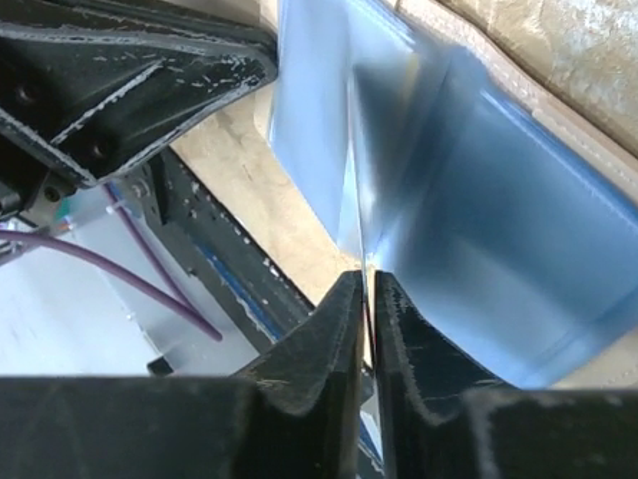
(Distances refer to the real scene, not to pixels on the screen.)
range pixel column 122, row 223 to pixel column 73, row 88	34.8cm.
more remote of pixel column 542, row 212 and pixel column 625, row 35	Pixel column 542, row 212.
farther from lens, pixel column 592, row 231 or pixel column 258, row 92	Pixel column 258, row 92.
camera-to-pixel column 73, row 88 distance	19.3cm.
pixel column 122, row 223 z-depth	52.6cm.
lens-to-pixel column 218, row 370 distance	54.7cm.
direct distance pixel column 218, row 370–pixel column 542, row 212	46.3cm.
